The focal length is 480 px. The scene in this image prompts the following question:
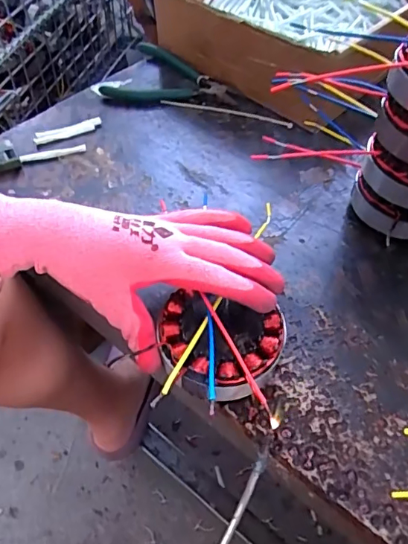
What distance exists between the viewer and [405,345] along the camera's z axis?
0.36 meters

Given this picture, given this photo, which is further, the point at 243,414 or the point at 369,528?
the point at 243,414

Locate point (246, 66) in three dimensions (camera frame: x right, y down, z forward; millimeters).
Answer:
(46, -221, 516)

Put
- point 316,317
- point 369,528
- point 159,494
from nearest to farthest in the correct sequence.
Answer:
point 369,528 → point 316,317 → point 159,494

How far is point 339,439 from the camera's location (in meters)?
0.32

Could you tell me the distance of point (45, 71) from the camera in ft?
3.75

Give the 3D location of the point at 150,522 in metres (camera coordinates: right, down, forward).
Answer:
(-0.084, 0.405, 0.798)

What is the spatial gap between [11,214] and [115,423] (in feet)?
1.42

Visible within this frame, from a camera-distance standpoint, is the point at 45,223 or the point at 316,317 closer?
the point at 45,223

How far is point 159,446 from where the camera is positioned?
28.08 inches

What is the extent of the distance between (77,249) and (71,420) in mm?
669

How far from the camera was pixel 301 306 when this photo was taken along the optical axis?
0.38 m

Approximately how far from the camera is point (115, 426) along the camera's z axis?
66.5 centimetres

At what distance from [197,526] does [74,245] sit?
648mm

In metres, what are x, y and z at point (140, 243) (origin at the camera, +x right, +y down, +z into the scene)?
(-0.039, -0.018, 0.309)

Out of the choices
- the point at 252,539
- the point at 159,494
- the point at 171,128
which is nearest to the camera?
the point at 171,128

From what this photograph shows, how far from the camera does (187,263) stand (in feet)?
1.03

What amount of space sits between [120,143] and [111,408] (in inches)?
13.64

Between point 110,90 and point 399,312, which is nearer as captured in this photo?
point 399,312

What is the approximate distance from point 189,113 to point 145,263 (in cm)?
27.3

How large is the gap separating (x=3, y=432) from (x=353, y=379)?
74.0 cm

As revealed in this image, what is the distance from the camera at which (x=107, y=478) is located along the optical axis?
838 millimetres

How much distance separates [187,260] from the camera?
31.4cm
